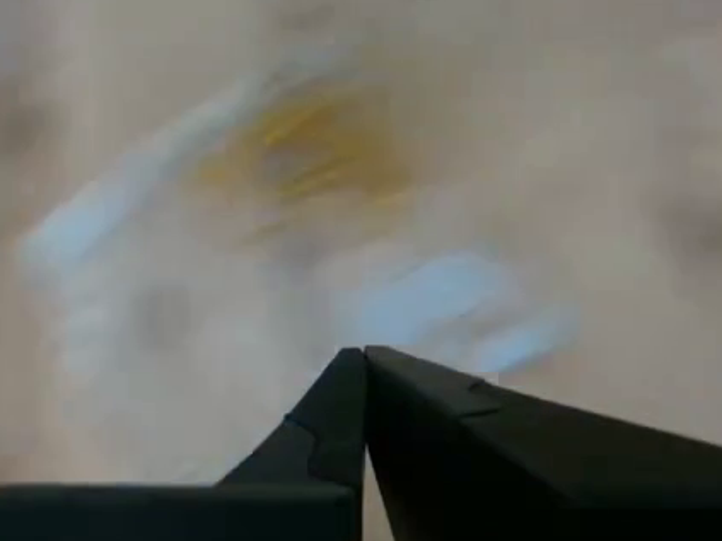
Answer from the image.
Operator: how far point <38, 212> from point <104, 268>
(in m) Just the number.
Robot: 0.050
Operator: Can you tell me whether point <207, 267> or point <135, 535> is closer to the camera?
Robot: point <135, 535>
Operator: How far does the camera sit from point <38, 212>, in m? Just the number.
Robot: 0.236
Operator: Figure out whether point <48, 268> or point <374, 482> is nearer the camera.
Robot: point <374, 482>
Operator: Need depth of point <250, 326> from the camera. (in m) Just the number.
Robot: 0.200
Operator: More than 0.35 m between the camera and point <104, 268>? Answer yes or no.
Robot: No
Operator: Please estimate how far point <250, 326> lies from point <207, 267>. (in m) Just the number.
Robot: 0.031
